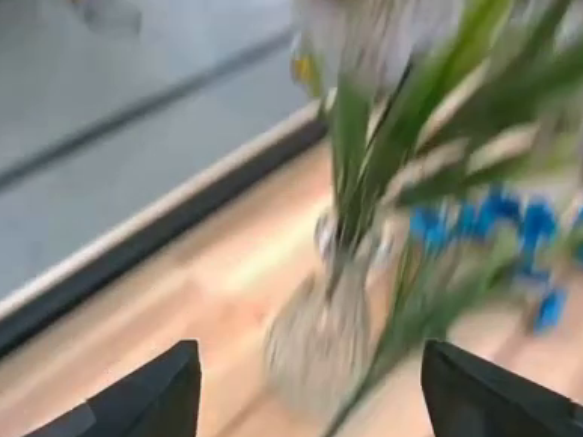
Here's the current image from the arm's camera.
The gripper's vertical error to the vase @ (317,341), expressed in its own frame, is 0.11 metres down.
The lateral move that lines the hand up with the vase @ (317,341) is 0.02 metres to the right.
